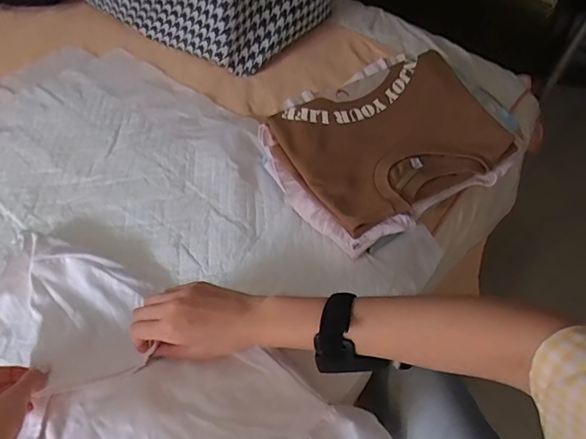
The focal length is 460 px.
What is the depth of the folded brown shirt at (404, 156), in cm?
62.6
